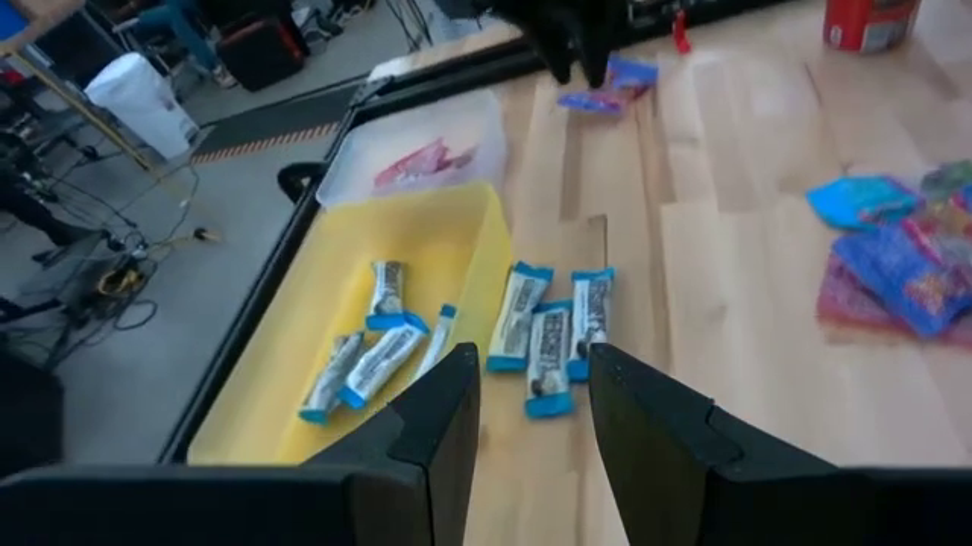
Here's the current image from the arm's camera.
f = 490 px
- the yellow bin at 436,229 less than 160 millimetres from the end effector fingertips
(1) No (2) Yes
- 1
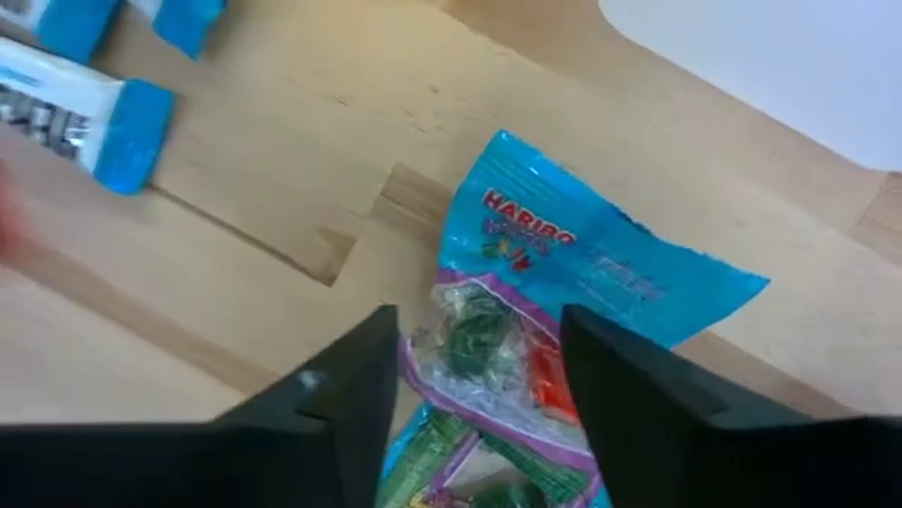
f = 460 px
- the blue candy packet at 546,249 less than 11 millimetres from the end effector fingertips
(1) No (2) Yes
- 1
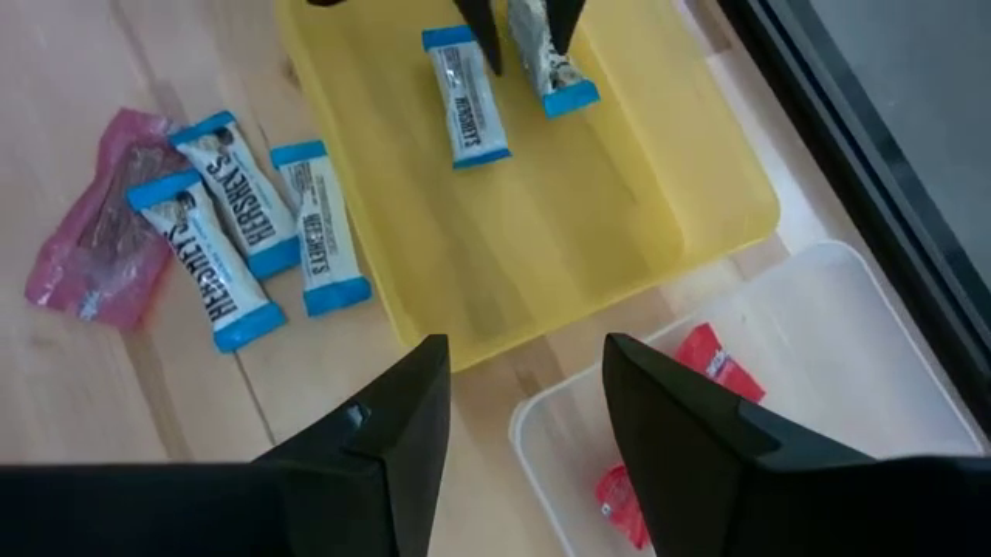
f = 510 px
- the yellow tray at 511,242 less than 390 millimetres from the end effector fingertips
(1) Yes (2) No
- 1
